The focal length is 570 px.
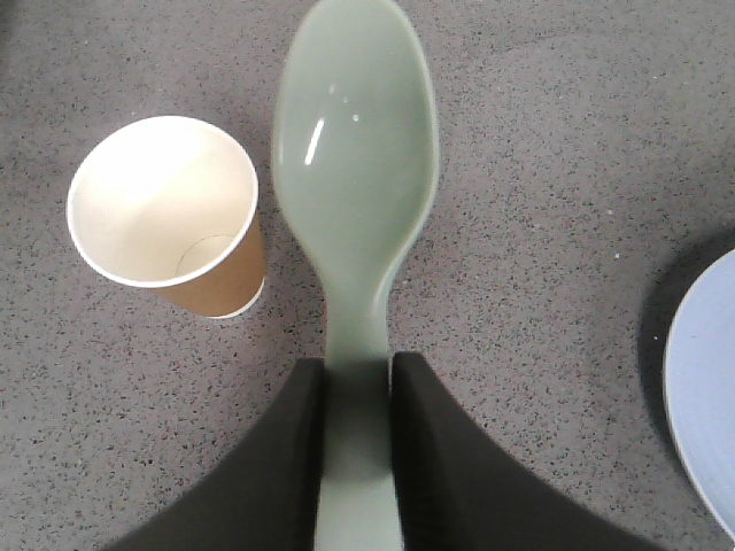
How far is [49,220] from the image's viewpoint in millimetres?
405

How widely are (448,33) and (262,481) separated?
0.45 meters

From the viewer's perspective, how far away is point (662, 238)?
15.81 inches

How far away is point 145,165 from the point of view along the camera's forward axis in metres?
0.30

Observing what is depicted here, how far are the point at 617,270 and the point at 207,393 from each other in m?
0.29

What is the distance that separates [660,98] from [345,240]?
0.41m

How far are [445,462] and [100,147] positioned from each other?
0.26 metres

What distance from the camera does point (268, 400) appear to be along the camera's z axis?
36.2 centimetres

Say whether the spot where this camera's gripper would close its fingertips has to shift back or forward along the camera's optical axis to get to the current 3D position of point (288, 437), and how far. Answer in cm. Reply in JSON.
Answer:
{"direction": "back", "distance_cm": 3.7}

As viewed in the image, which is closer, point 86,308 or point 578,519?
point 578,519

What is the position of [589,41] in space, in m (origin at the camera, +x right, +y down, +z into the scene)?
(0.191, -0.171, 0.465)

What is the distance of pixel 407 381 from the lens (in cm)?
10.1

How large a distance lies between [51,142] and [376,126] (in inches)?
14.81

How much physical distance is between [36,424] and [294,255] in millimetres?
194

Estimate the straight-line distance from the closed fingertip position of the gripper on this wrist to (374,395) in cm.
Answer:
0.8

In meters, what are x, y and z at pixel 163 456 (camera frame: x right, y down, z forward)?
(-0.118, 0.127, 0.350)

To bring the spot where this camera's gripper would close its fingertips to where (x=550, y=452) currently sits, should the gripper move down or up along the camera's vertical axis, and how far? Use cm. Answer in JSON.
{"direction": "down", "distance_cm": 9.5}

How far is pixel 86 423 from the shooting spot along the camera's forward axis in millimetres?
357

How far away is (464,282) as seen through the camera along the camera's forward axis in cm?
39.1

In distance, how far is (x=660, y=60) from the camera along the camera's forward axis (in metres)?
0.46

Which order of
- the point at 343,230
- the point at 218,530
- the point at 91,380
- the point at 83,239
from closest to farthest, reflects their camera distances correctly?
the point at 218,530 → the point at 343,230 → the point at 83,239 → the point at 91,380

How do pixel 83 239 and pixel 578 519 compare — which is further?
pixel 83 239

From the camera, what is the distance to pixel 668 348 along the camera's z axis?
34.5 centimetres

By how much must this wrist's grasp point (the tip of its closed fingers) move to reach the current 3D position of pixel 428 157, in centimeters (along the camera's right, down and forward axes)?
(1.7, -5.2, 1.5)

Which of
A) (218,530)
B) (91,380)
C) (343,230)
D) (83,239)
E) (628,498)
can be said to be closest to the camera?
(218,530)

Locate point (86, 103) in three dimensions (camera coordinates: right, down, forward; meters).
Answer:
(-0.207, -0.114, 0.439)

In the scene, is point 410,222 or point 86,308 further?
point 86,308
